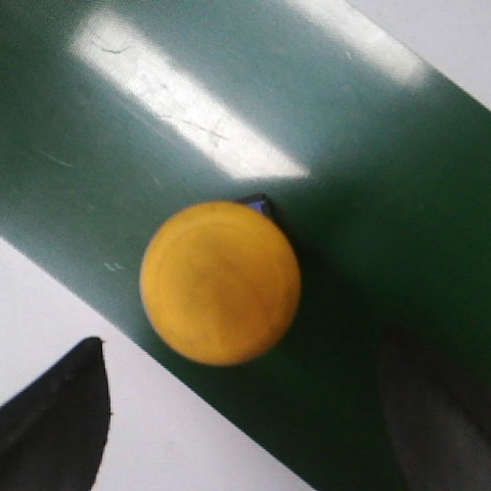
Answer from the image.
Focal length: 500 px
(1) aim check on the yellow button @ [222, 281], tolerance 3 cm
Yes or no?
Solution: Yes
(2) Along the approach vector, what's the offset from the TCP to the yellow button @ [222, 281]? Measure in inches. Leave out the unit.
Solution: 0.4
